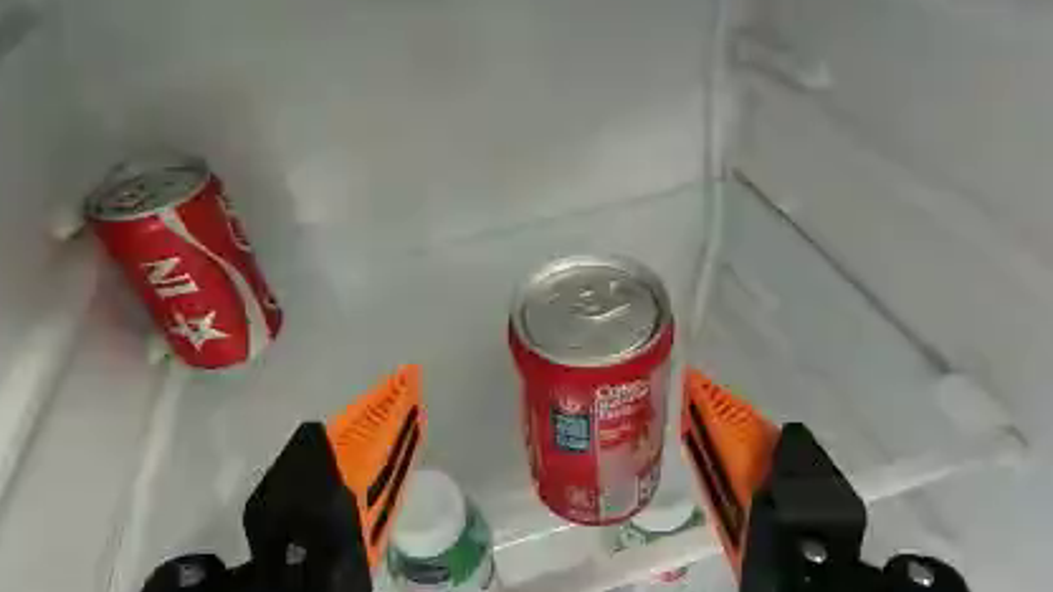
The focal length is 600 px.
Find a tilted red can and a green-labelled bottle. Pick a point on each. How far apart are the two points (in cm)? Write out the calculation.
Tilted red can: at (188, 264), depth ≈ 28.8 cm
Green-labelled bottle: at (436, 542), depth ≈ 29.5 cm
Difference in the image plane ≈ 18.0 cm
Depth difference = 29.5 − 28.8 = 0.7 cm
Straight-line distance = √(difference in the image plane² + depth difference²) = √(18.0² + 0.7²) = 18.0 cm
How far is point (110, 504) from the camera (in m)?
0.256
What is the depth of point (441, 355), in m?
0.483
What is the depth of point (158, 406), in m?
0.309
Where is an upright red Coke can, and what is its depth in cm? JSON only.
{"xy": [596, 416], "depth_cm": 20.0}
